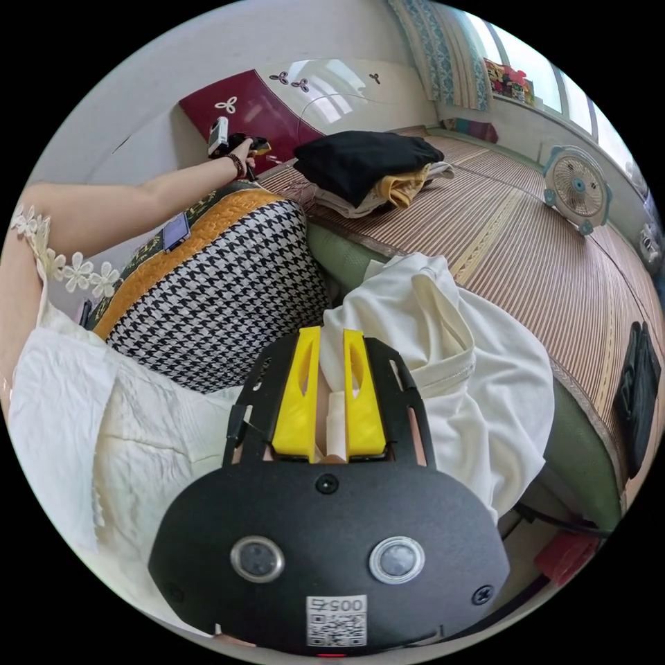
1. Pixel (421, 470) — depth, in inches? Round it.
2in
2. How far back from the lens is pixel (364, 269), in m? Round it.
0.47m
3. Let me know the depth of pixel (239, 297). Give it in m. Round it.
0.50m
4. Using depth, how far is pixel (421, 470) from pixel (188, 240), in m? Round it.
0.67m
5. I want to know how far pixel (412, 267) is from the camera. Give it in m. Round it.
0.32m
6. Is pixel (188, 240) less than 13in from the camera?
No
